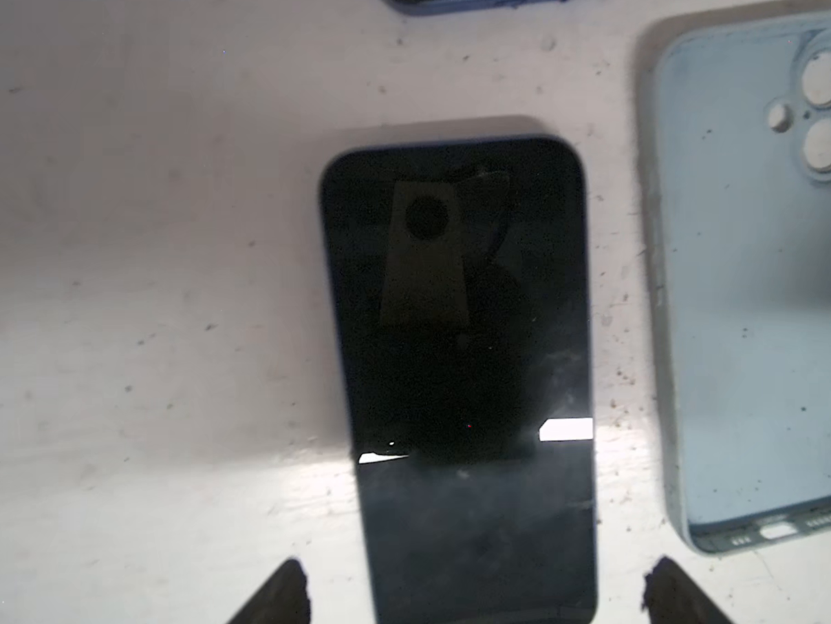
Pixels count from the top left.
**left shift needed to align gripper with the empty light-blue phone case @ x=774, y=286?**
no

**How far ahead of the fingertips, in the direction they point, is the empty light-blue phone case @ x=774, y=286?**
7.3 cm or so.

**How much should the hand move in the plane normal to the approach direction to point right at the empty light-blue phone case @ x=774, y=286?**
Move the gripper 9.7 cm to the right and 3.0 cm up.

